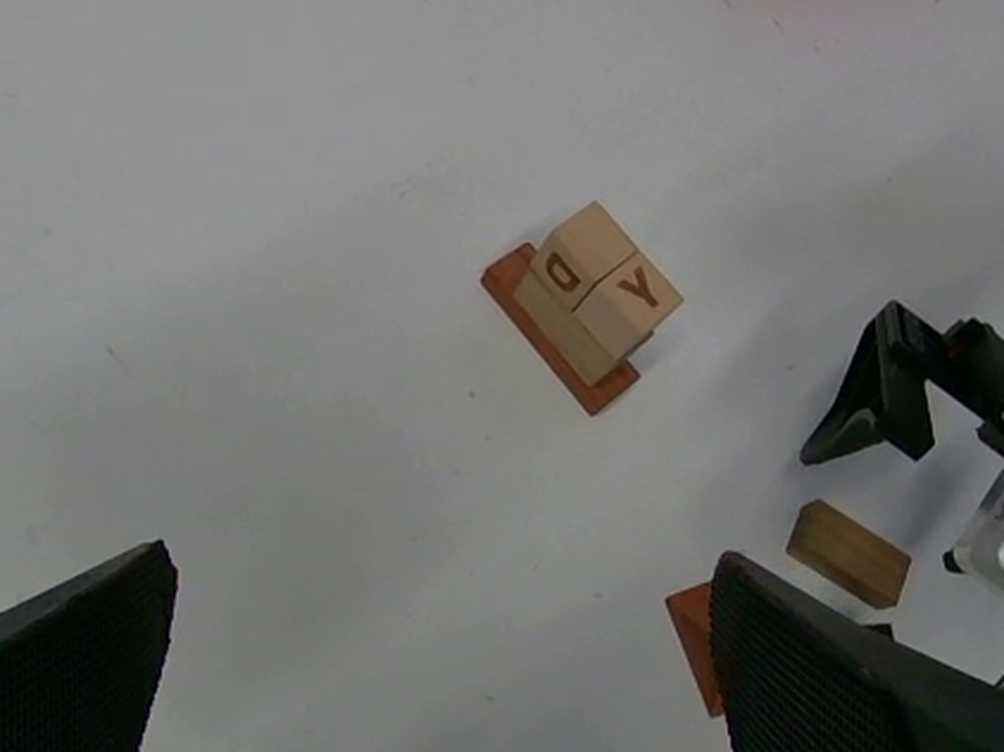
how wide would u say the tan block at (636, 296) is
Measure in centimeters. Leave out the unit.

3.9

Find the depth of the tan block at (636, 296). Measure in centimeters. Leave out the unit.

40.2

